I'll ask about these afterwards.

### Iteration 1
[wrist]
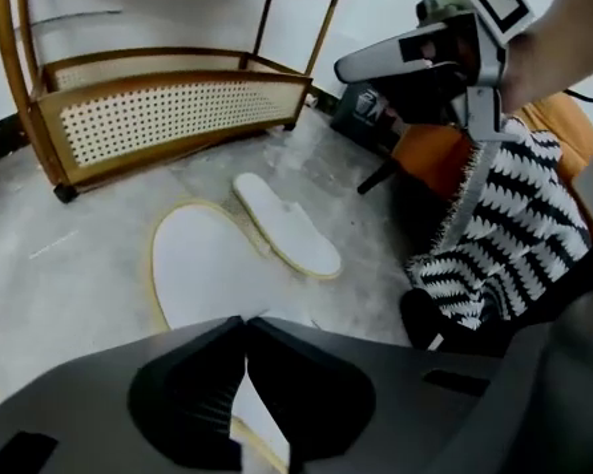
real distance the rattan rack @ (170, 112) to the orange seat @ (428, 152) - 0.49 m
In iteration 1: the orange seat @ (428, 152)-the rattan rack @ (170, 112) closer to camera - the rattan rack

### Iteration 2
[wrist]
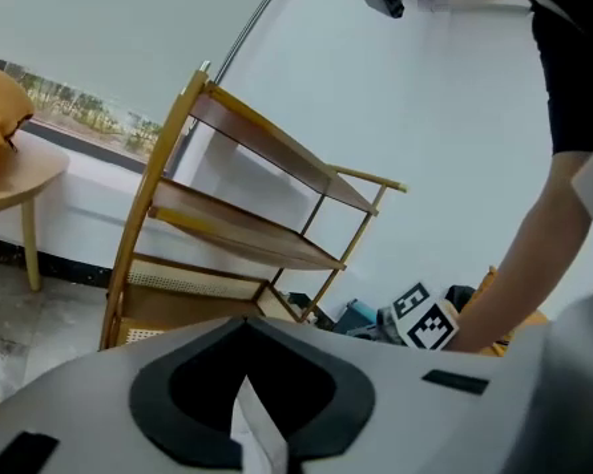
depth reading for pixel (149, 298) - 0.55 m
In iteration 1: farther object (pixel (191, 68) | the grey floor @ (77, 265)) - pixel (191, 68)
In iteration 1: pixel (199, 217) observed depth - 0.31 m
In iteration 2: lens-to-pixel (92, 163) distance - 0.44 m
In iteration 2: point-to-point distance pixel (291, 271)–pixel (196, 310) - 0.55 m
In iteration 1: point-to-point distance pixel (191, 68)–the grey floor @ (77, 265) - 0.60 m
